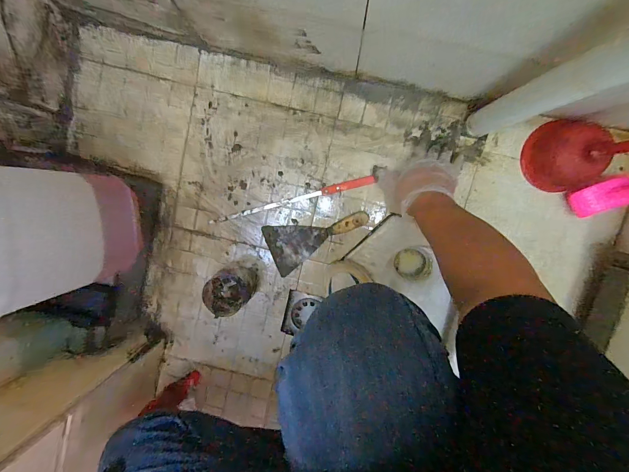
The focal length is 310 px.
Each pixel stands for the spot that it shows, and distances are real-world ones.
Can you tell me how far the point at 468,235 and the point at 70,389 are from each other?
2.224ft

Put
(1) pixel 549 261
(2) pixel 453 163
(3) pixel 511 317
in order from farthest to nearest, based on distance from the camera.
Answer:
(1) pixel 549 261 → (2) pixel 453 163 → (3) pixel 511 317

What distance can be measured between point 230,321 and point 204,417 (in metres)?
0.208

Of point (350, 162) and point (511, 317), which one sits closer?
point (511, 317)

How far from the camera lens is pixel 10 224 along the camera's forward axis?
1.073ft

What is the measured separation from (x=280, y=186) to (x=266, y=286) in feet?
0.718

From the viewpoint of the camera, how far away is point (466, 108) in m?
0.600

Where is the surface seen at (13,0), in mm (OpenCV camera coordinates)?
(-497, -388, 516)

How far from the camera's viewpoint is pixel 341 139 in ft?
2.083

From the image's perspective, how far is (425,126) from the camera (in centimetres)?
61.8

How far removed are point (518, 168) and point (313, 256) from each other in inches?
17.38

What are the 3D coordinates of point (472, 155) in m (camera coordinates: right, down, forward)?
(0.313, -0.158, 0.619)

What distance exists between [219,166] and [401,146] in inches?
14.73

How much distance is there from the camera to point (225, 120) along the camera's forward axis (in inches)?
25.27

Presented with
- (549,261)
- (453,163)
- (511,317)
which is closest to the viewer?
(511,317)

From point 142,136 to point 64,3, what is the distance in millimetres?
253

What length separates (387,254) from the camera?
0.671 meters

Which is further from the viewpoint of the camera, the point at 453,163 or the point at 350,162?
the point at 350,162

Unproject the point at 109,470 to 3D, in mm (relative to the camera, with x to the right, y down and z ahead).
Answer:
(-305, 348, 466)

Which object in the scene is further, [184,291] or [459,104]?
[184,291]

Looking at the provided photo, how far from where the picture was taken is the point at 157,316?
2.265ft

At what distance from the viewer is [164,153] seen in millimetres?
661

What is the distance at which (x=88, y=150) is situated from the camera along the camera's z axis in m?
0.660
